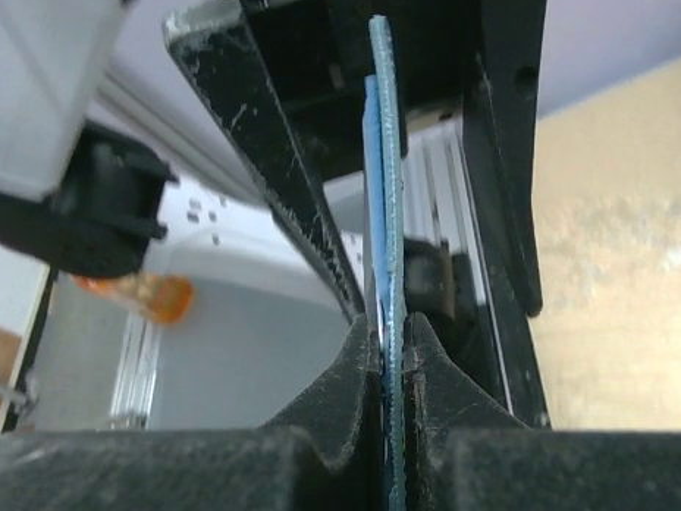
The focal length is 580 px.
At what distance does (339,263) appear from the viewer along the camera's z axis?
18.5 centimetres

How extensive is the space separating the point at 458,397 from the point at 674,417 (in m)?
0.46

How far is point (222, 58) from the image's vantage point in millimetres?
151

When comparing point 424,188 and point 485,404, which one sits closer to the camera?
point 485,404

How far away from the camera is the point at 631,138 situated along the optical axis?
0.59 meters

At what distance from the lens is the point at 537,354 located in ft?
1.78

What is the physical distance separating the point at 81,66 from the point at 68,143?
0.07m

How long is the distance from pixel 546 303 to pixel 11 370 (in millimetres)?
2675

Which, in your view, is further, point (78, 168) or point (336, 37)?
point (78, 168)

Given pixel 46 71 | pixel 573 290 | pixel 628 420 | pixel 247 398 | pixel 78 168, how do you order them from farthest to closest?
pixel 247 398 > pixel 573 290 > pixel 628 420 > pixel 78 168 > pixel 46 71

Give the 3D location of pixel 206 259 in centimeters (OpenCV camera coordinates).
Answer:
(-9.8, 0.3, 43.5)

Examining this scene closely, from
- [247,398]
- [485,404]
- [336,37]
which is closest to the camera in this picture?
[485,404]

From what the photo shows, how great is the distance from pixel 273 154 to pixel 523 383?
1.465ft

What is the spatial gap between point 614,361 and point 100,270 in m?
0.43

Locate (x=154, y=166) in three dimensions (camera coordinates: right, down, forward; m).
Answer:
(-0.132, -0.063, 0.426)

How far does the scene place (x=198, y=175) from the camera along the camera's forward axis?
0.77m

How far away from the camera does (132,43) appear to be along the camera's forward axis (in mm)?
644

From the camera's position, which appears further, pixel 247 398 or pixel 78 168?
pixel 247 398

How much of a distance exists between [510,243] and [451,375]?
0.11 m

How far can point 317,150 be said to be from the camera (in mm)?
212

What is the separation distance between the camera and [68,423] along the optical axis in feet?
7.61

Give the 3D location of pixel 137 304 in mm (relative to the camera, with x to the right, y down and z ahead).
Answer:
(-281, 69, 829)

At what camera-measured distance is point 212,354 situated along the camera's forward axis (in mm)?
804
